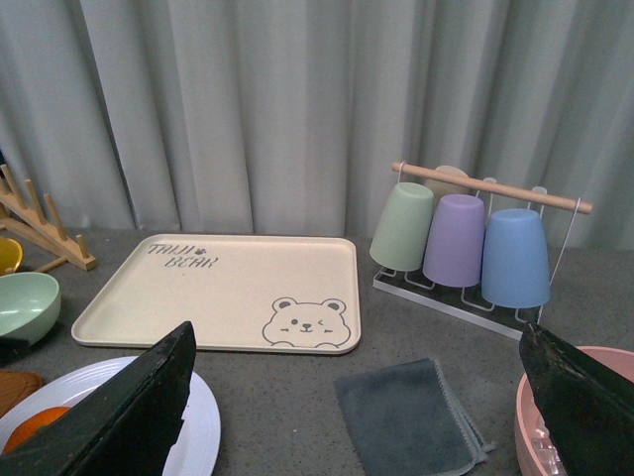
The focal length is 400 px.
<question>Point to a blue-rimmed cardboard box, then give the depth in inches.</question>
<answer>Not visible</answer>
<question>For the log: distance between the point at x=471, y=50 and the point at x=7, y=204, in inches?</question>
<answer>Approximately 32.4 inches</answer>
<question>How much distance lies between the pale grey curtain at pixel x=296, y=100 and the point at x=557, y=84, point to point, in inches?</question>
<answer>Approximately 15.8 inches</answer>
<question>Are the camera and the point at x=36, y=323 less than 8 inches apart?</question>
<answer>No</answer>
